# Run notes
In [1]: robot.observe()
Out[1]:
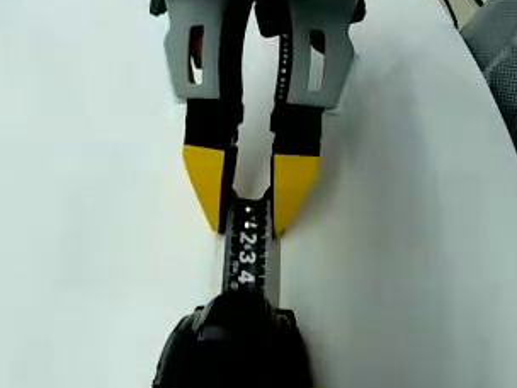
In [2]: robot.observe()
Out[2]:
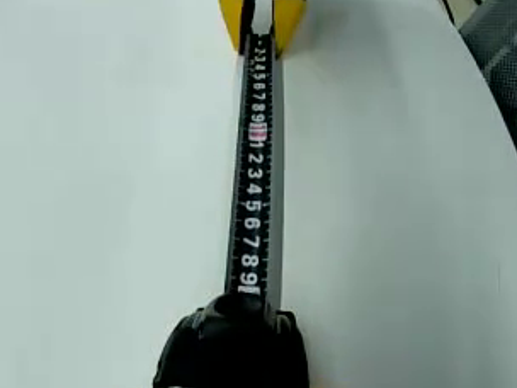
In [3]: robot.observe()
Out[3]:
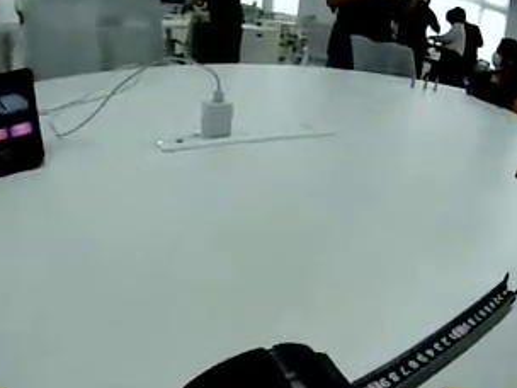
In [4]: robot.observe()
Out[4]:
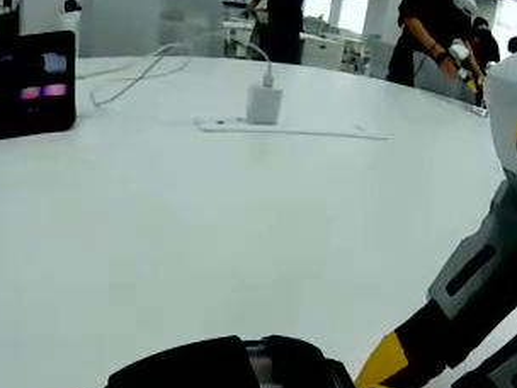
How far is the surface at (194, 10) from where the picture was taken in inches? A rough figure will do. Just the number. 39
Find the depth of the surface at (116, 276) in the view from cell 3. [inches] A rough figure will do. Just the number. 11
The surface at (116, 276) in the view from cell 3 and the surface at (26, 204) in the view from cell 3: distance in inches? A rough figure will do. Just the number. 7
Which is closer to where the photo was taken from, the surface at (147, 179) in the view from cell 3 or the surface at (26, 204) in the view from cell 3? surface at (26, 204) in the view from cell 3
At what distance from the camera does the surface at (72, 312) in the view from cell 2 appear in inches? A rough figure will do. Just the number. 7
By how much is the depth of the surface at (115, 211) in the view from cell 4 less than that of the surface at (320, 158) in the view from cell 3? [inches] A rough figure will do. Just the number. 10
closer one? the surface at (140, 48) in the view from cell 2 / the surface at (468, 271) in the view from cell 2 surface at (468, 271) in the view from cell 2
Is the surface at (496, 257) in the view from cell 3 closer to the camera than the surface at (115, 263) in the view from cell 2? no
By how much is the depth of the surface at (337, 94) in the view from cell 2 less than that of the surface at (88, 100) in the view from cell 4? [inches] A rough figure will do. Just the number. 11
